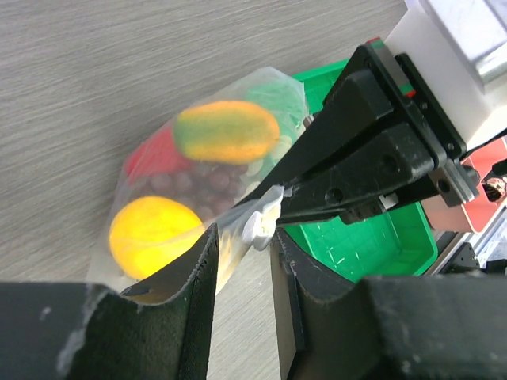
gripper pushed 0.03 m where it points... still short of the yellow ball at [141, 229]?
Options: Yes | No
Yes
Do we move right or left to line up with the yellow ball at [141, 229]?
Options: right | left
left
